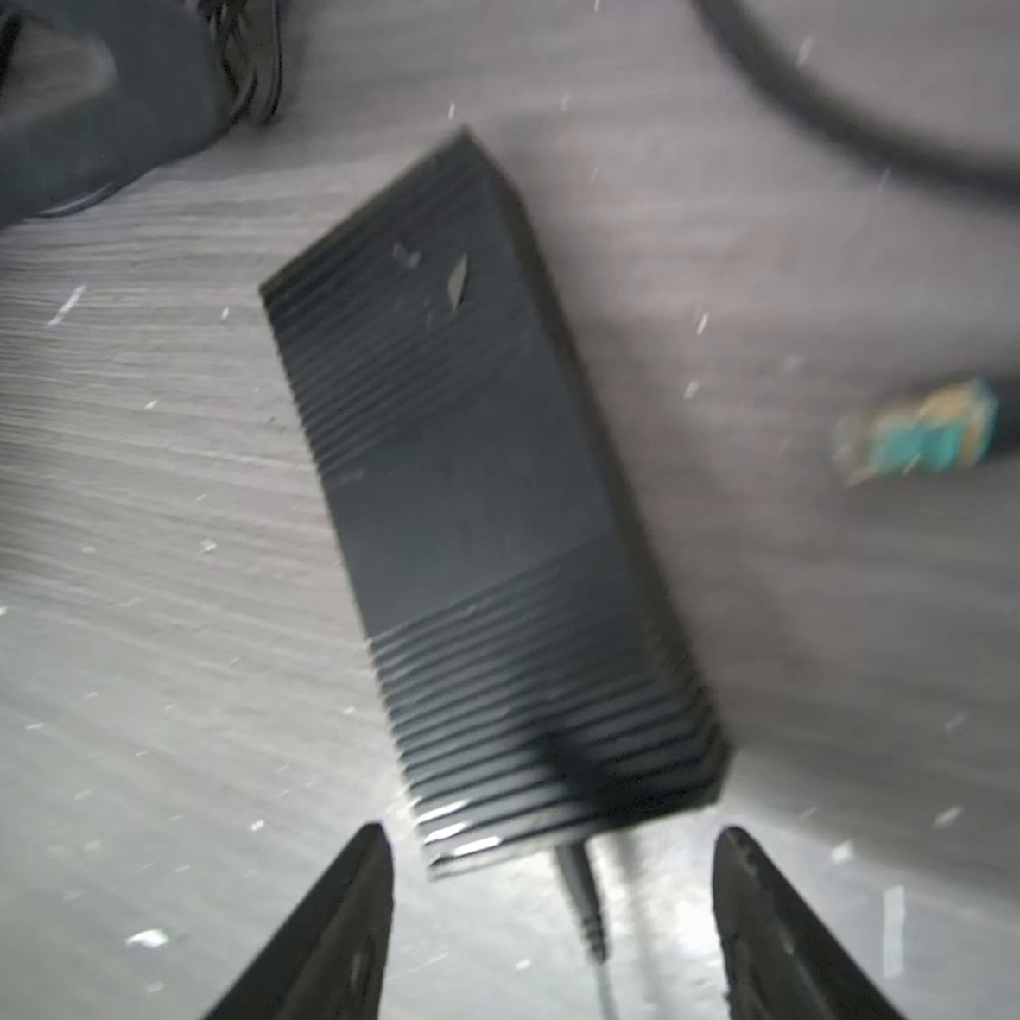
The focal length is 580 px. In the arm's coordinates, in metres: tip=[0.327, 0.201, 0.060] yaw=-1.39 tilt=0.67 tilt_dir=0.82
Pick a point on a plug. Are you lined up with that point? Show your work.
Plug: pixel (578, 875)
Spot straight below the gripper: (593, 805)
Offset right in the picture ≈ -0.010 m
Offset up in the picture ≈ -0.022 m
Picture right, in the arm's axes = (cos(yaw), sin(yaw)) = (cos(-1.39), sin(-1.39)) = (0.180, -0.984)
Picture up, in the arm's axes = (-sin(yaw), cos(yaw)) = (0.984, 0.180)
Move = offset right × picture right + offset up × picture up = -0.010 × (0.180, -0.984) + (-0.022) × (0.984, 0.180) = (-0.023, 0.006) m
Goal = tip + move = (0.327, 0.201) + (-0.023, 0.006) = (0.304, 0.207) m
Length of the move = √((-0.023)² + 0.006²) = 0.024 m
Lined up (within 0.02 m)? 0.024 ≥ 0.02, so no
